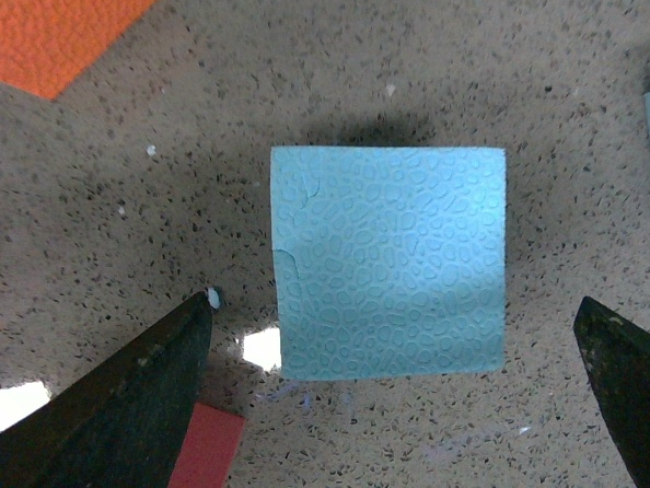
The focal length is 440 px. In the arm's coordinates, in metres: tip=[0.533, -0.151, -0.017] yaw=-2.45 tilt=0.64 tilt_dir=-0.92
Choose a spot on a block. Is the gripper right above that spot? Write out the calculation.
Block: pixel (387, 235)
Where the gripper would land: (390, 309)
Gap right in the picture ~ -0.001 m
Gap up in the picture ~ 0.018 m
Picture right, in the arm's axes = (cos(yaw), sin(yaw)) = (cos(-2.45), sin(-2.45)) = (-0.770, -0.638)
Picture up, in the arm's axes = (-sin(yaw), cos(yaw)) = (0.638, -0.770)
Move = gap right * picture right + gap up * picture up = -0.001 * (-0.770, -0.638) + 0.018 * (0.638, -0.770) = (0.012, -0.013) m
New position = tip + move = (0.533, -0.151) + (0.012, -0.013) = (0.545, -0.164) m
Distance to move = sqrt(0.012**2 + (-0.013)**2) = 0.018 m
Lined up (within 0.02 m)? 0.018 < 0.02, so yes
